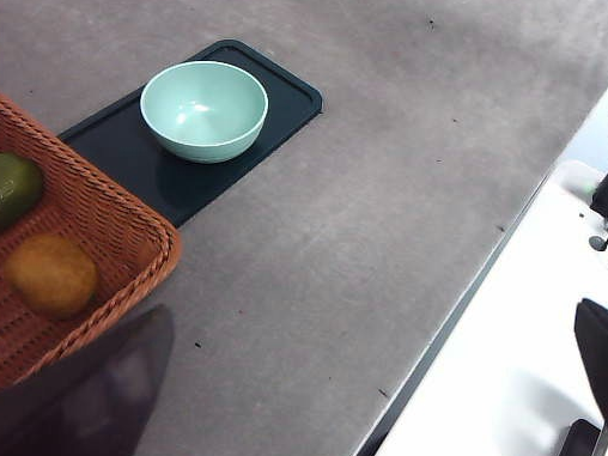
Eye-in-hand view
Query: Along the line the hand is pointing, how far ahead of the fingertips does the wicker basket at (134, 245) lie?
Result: 30.6 centimetres
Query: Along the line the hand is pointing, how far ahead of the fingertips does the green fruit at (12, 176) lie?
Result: 32.1 centimetres
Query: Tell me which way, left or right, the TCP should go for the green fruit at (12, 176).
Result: left
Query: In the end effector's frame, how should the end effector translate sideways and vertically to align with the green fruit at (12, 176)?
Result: left 30.2 centimetres, then down 8.0 centimetres
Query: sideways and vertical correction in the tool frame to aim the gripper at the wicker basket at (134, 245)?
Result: left 20.4 centimetres, then down 13.6 centimetres
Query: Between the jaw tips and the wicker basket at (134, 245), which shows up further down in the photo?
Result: the jaw tips
